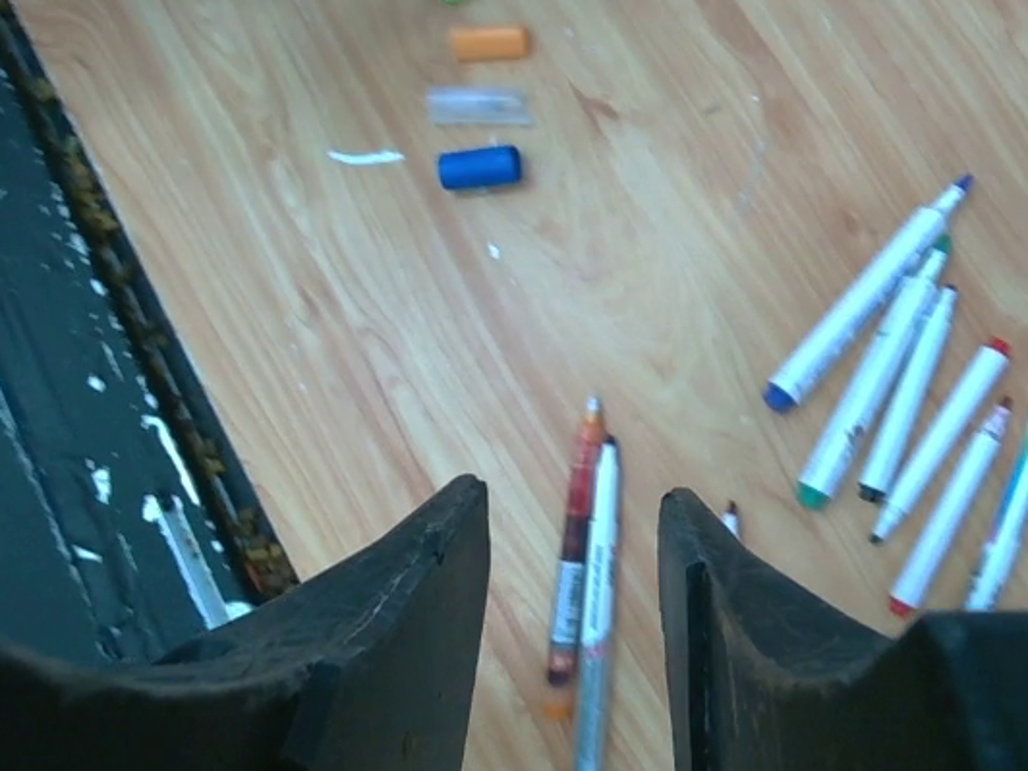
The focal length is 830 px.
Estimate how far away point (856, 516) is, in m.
0.304
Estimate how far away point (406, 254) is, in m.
0.343
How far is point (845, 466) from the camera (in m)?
0.301
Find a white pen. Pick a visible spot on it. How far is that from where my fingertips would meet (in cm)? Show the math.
Where the fingertips would meet: at (571, 503), depth ≈ 14.9 cm
White pen: at (802, 370), depth ≈ 30.3 cm
Forward = object depth - fingertip depth = 30.3 - 14.9 = 15.4 cm
Right of the fingertips ≈ 7.8 cm
Down from the fingertips ≈ -3.0 cm
Distance = √(forward² + right² + down²) = √(15.4² + 7.8² + (-3.0)²) = 17.5 cm
